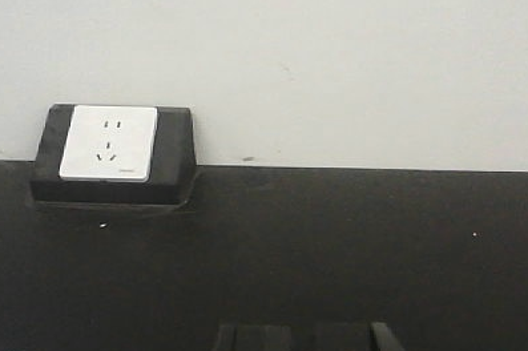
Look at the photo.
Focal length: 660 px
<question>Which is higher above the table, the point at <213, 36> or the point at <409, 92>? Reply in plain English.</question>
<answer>The one that's higher is the point at <213, 36>.</answer>
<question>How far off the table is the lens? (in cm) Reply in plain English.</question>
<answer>The camera is 33 cm above the table.</answer>
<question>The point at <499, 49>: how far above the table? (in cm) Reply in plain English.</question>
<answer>Relative to the table, the height of the point at <499, 49> is 13 cm.</answer>
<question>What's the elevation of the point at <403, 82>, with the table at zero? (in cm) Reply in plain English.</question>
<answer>Measured up from the table, the point at <403, 82> is at 9 cm.</answer>
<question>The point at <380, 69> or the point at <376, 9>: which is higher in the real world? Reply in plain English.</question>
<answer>The one that's higher is the point at <376, 9>.</answer>
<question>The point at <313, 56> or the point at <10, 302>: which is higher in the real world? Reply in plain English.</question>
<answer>The one that's higher is the point at <313, 56>.</answer>
